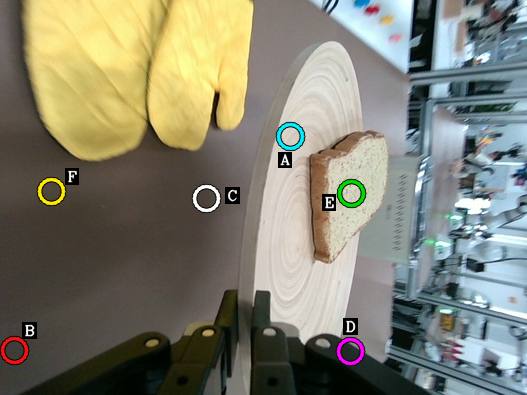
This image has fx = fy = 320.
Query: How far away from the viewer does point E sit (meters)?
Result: About 0.289 metres.
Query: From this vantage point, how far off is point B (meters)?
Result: Somewhere near 0.246 metres.
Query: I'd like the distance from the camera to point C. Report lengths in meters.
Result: Approximately 0.397 metres.
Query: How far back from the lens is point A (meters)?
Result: Estimated at 0.202 metres.
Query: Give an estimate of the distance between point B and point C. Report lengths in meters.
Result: 0.227 metres or so.
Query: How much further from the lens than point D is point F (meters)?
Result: About 0.149 metres further away.
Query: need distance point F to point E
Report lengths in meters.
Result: About 0.252 metres, straight-line.
